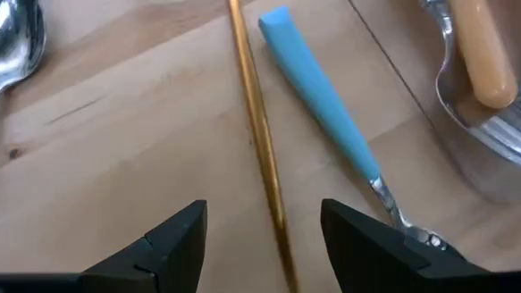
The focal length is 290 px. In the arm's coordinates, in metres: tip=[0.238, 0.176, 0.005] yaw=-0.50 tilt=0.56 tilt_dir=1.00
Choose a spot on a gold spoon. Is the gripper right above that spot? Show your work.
Gold spoon: at (267, 155)
Where the gripper would land: (263, 214)
Error right in the picture ≈ 0.001 m
Error up in the picture ≈ 0.025 m
Picture right, in the arm's axes = (cos(yaw), sin(yaw)) = (cos(-0.50), sin(-0.50)) = (0.878, -0.479)
Picture up, in the arm's axes = (-sin(yaw), cos(yaw)) = (0.479, 0.878)
Move = error right · picture right + error up · picture up = 0.001 · (0.878, -0.479) + 0.025 · (0.479, 0.878) = (0.013, 0.021) m
Goal = tip + move = (0.238, 0.176) + (0.013, 0.021) = (0.251, 0.197) m
Distance to move = √(0.013² + 0.021²) = 0.025 m
Lined up (within 0.02 m)? 0.025 ≥ 0.02, so no
